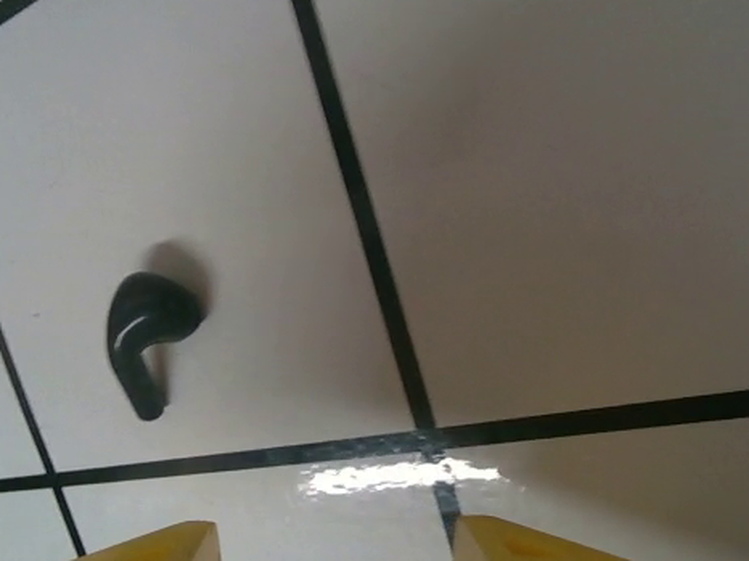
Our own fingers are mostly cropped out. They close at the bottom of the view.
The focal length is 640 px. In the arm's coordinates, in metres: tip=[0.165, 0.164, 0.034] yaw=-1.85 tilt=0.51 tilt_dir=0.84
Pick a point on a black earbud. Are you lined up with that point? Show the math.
Black earbud: pixel (147, 339)
Spot straight below the gripper: (396, 476)
Offset right in the picture ~ -0.045 m
Offset up in the picture ~ 0.023 m
Picture right, in the arm's axes = (cos(yaw), sin(yaw)) = (cos(-1.85), sin(-1.85)) = (-0.276, -0.961)
Picture up, in the arm's axes = (-sin(yaw), cos(yaw)) = (0.961, -0.276)
Move = offset right * picture right + offset up * picture up = -0.045 * (-0.276, -0.961) + 0.023 * (0.961, -0.276) = (0.035, 0.037) m
New position = tip + move = (0.165, 0.164) + (0.035, 0.037) = (0.200, 0.201) m
Length of the move = sqrt(0.035**2 + 0.037**2) = 0.051 m
Lined up (within 0.02 m)? 0.051 >= 0.02, so no
